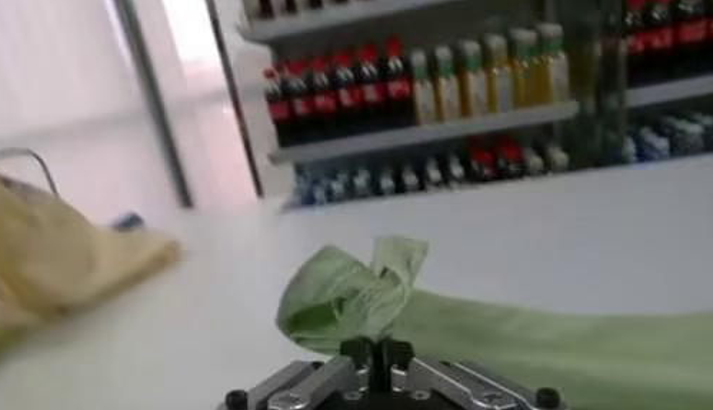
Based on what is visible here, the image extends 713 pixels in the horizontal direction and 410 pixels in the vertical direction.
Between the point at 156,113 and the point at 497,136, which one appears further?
the point at 156,113

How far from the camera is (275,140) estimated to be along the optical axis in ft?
4.862

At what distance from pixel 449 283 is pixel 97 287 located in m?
0.360

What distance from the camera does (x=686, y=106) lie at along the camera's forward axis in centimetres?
148.9

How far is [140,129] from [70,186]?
0.505m

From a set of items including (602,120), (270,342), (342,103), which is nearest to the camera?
(270,342)

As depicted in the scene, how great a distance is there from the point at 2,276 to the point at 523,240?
0.503 metres

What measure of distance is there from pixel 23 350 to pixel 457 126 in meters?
1.149

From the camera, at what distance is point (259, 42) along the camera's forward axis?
141.9 cm

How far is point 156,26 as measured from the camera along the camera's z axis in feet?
6.706

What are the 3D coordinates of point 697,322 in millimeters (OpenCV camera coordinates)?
(209, 72, 287)

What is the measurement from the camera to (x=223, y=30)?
4.606ft

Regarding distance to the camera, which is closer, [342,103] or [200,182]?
[342,103]

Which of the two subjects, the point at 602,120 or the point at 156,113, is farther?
the point at 156,113

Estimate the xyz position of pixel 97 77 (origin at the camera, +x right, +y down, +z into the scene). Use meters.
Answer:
(-1.153, -0.564, 2.103)

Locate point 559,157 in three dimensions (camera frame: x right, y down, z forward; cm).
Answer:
(57.7, -13.2, 135.9)

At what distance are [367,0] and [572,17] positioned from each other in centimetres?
53.3

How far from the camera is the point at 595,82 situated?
1208mm

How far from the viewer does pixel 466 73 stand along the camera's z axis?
1.334 m

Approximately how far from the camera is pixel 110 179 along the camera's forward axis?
226.1cm

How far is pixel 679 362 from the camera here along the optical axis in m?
0.253

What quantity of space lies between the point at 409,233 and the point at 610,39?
37.49 inches

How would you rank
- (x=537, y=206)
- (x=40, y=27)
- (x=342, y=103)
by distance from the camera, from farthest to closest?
1. (x=40, y=27)
2. (x=342, y=103)
3. (x=537, y=206)
